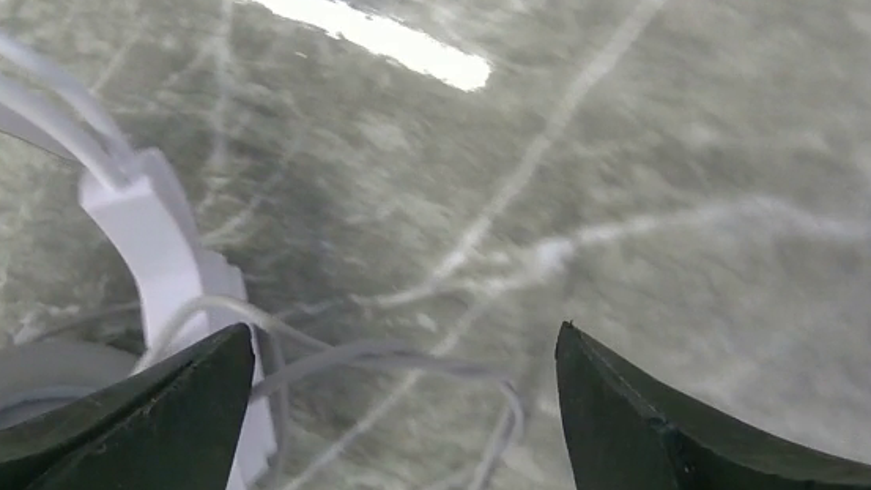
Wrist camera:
Am I to the right of the ear cup at pixel (x=3, y=388), meaning I should slide left? Yes.
How much farther forward along the gripper's axis is the ear cup at pixel (x=3, y=388) than the fingertips? 0.036 metres.
